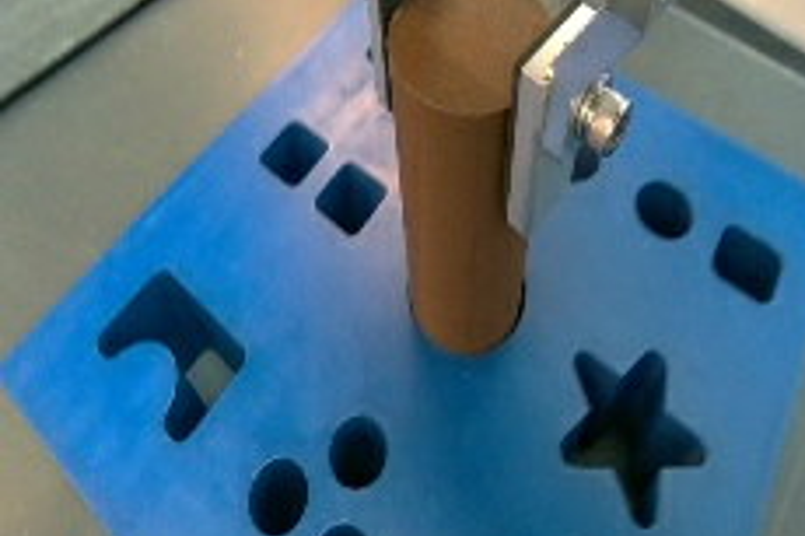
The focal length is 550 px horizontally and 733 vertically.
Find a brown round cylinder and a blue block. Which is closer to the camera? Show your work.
Brown round cylinder: pixel (460, 40), depth ≈ 12.9 cm
Blue block: pixel (246, 397), depth ≈ 18.5 cm
Compare the depths: 12.9 < 18.5
Closer to the camera: brown round cylinder
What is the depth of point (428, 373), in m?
0.187
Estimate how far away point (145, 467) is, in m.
0.175
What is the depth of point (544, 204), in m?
0.133
